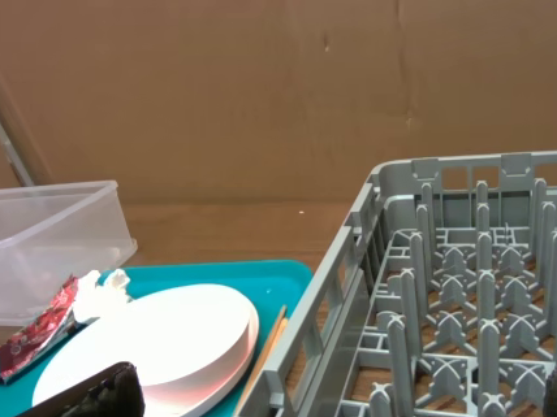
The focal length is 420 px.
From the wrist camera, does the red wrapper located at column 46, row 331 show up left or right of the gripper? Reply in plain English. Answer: Left, judging by the image.
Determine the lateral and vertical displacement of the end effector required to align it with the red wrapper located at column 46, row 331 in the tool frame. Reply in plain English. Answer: The gripper should go 29.8 centimetres left and 19.4 centimetres down.
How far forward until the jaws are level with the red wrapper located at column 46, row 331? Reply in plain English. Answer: Close to 26.6 centimetres.
